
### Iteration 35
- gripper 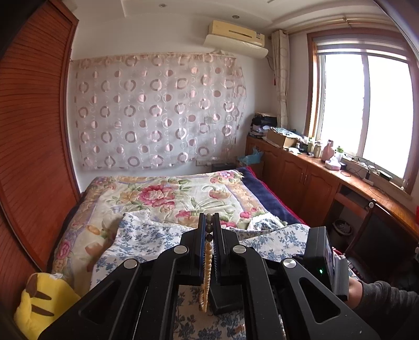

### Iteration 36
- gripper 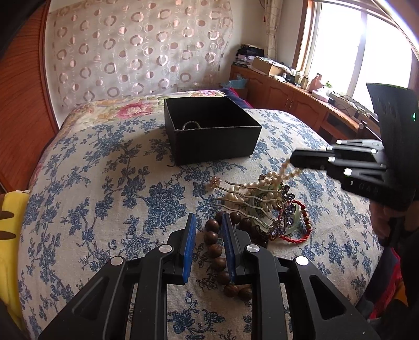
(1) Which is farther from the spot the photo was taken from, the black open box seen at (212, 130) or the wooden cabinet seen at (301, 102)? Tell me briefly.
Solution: Looks like the wooden cabinet.
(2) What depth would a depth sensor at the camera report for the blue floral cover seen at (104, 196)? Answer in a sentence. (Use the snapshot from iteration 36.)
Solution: The depth is 0.6 ft.
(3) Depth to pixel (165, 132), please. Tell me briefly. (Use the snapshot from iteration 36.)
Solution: Estimated at 0.9 ft.
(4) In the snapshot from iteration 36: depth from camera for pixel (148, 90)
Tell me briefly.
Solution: Estimated at 5.6 ft.
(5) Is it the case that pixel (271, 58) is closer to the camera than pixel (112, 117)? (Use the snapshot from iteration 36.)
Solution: No
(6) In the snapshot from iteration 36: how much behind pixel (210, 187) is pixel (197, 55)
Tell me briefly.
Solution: Approximately 4.6 ft.
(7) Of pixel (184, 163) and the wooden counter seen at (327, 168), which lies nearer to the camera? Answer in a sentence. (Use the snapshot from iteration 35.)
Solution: The wooden counter seen at (327, 168) is closer.
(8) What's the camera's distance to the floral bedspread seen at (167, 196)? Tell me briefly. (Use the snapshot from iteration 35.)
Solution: 3.8 ft from the camera.
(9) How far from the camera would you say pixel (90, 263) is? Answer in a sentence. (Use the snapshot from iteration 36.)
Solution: It's 0.4 ft away.
